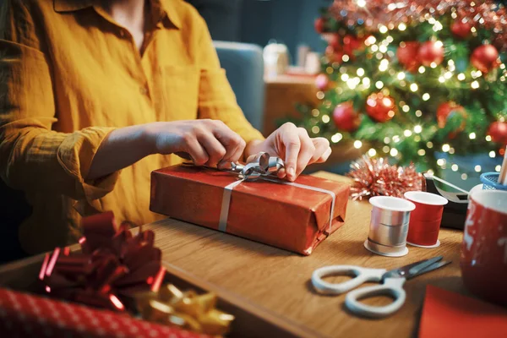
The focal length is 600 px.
[request] Please report the distance between the lens and the gold gift bow near x=185, y=310.
[reply] Approximately 562 mm
[request] what depth is the scissors near x=367, y=291 at
[reply] Approximately 640 mm
[request] which of the red gift bow near x=105, y=265 and the wrapped gift box near x=253, y=205 does the camera see from farther away
[reply] The wrapped gift box
[request] Can you tell how far pixel x=160, y=68 is from the camera?
[reply] Approximately 1118 mm
[request] how far away is pixel x=457, y=220 from the camera in this shot
[reply] Approximately 848 mm
